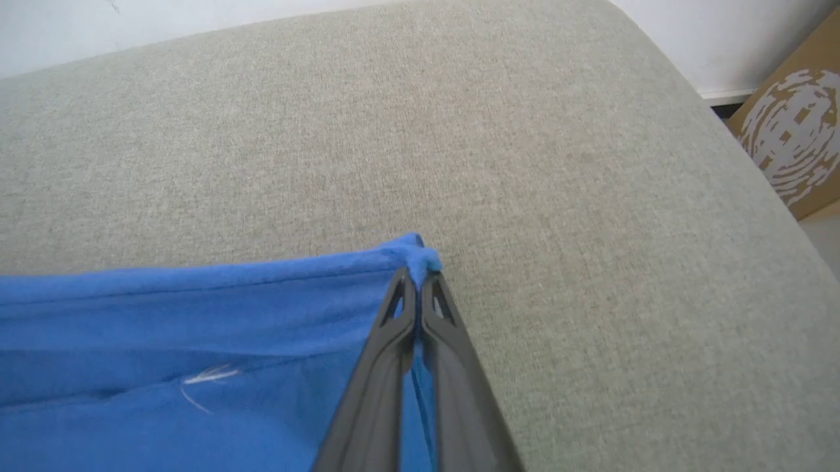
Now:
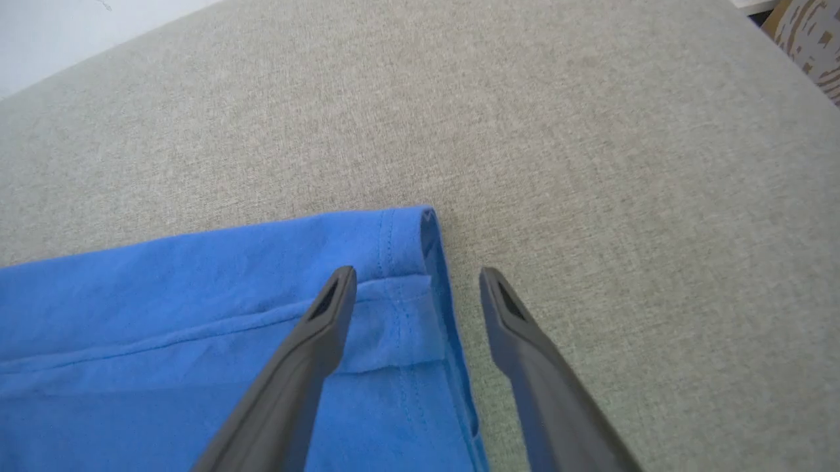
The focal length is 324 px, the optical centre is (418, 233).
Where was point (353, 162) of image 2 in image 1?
[357, 226]
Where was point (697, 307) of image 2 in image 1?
[668, 410]
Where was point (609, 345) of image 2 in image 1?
[586, 442]
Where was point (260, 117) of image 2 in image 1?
[267, 163]
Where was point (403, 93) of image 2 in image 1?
[413, 162]
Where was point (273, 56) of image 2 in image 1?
[286, 100]
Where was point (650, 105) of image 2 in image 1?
[637, 207]
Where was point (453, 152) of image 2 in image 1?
[455, 229]
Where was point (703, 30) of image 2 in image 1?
[688, 140]
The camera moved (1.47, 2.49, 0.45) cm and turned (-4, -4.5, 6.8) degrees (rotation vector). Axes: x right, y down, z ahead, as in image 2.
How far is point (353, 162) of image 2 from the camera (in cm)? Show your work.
Same point in image 1: (357, 226)
Lens distortion: small
With the camera's turn undone = (357, 226) rotated by (4, 4.5, -6.8) degrees = (381, 209)
Parallax in y = 209 − 162 = 47 px
Pixels from centre = 209 − 233 = -24 px
Depth = (focal length × move down − pixels from centre × move ahead) / parallax = (324 × 2.49 − (-24) × 0.45) / 47 = (806.76 − (-10.8)) / 47 = 817.56 / 47 = 17.4 cm
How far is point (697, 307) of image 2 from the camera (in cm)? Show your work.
Same point in image 1: (668, 410)
Lens distortion: too large to triangulate
Estimated depth ≈ 13.2 cm
